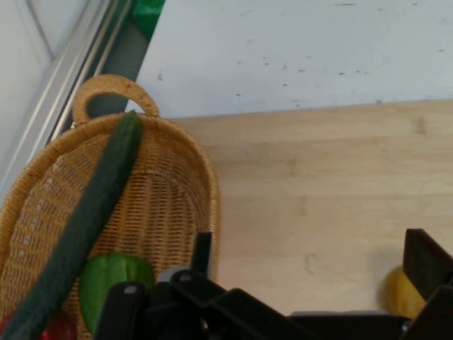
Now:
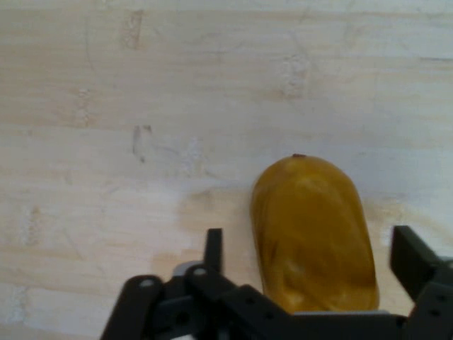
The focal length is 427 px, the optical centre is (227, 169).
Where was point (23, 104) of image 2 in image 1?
[251, 245]
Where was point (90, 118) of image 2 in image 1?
[290, 252]
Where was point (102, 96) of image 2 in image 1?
[296, 240]
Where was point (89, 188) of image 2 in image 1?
[293, 292]
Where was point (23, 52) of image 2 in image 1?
[250, 218]
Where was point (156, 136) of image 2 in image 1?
[330, 261]
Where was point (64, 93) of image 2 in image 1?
[274, 239]
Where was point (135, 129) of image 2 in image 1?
[317, 257]
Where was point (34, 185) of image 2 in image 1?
[260, 291]
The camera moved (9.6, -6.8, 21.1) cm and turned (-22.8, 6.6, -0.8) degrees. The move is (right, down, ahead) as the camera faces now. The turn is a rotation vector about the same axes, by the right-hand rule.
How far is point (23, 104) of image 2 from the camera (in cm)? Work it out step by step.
Same point in image 1: (251, 245)
Lens distortion: small
Without the rotation = (251, 245) rotated by (22.8, -6.6, 0.8) degrees = (201, 72)
Shift in x = 201 - 23 = 178 px
Pixels from centre = 201 - 227 = -26 px
Depth = (focal length * move right - pixels from centre * move ahead) / shift = (427 * 9.6 - (-26) * 21.1) / 178 = (4099.2 - (-548.6)) / 178 = 4647.8 / 178 = 26.1 cm
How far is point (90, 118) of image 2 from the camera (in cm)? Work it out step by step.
Same point in image 1: (290, 252)
Lens distortion: small
Without the rotation = (290, 252) rotated by (22.8, -6.6, 0.8) degrees = (240, 80)
Shift in x = 240 - 90 = 150 px
Pixels from centre = 240 - 227 = 13 px
Depth = (focal length * move right - pixels from centre * move ahead) / shift = (427 * 9.6 - 13 * 21.1) / 150 = (4099.2 - 274.3) / 150 = 3824.9 / 150 = 25.5 cm
